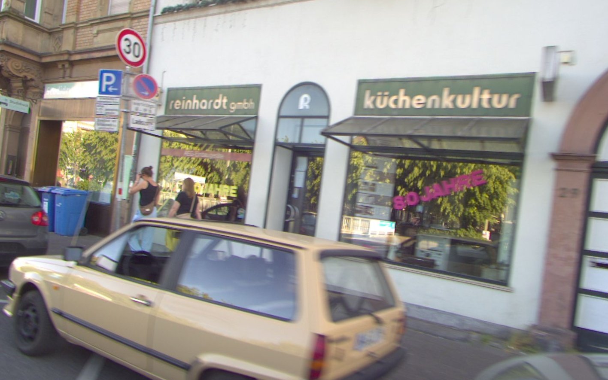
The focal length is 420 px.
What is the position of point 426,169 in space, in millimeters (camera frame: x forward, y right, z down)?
(10943, 3176, -504)

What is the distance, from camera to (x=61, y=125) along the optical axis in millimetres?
12915

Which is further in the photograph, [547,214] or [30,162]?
[30,162]

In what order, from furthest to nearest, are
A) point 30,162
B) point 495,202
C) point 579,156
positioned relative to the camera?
point 30,162, point 495,202, point 579,156

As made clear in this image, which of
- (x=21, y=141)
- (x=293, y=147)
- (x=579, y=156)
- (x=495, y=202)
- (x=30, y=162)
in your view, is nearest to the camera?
(x=579, y=156)

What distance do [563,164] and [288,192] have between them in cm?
475

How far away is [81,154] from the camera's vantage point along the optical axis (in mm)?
12294

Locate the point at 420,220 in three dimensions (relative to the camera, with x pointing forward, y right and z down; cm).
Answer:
(772, 215, 55)

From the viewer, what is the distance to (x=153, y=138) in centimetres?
985

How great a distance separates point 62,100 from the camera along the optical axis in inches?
466

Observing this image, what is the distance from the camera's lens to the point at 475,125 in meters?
5.58

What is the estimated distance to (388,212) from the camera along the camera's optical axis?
720cm

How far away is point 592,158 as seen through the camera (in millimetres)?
5229

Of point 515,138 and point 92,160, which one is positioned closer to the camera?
point 515,138

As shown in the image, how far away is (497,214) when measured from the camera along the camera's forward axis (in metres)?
10.9

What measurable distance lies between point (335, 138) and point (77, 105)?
8198 millimetres

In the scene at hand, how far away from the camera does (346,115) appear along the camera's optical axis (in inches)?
285

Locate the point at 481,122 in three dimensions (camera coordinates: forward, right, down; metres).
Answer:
(5.71, 2.41, -0.87)

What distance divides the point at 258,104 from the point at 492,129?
4465mm

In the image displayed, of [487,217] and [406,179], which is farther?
[406,179]

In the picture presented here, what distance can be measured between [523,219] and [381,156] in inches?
97.1

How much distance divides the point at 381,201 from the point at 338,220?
784 millimetres

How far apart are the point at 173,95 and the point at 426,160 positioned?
5.76 meters
